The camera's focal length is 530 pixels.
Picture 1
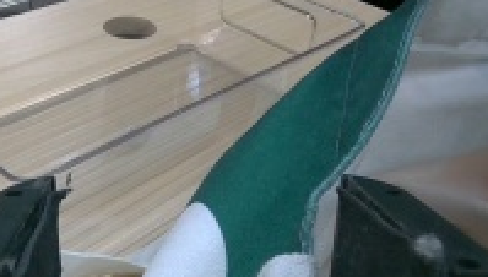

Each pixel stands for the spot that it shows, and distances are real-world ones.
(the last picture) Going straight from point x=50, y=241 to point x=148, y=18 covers 45 cm.
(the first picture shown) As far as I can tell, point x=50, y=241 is 9 cm from the camera.
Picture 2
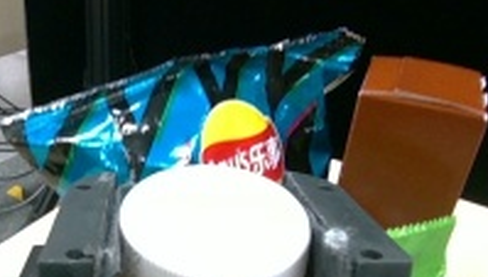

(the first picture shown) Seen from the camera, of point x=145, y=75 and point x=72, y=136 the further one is point x=145, y=75.
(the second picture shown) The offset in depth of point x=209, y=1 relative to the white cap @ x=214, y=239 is 119 cm.
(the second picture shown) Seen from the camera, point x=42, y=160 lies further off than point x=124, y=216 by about 11 cm.
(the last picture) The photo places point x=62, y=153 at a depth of 19 cm.
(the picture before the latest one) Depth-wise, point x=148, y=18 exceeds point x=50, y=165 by 19 cm.
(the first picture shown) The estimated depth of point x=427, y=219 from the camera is 9 cm.
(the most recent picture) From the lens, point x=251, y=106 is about 25 cm away.
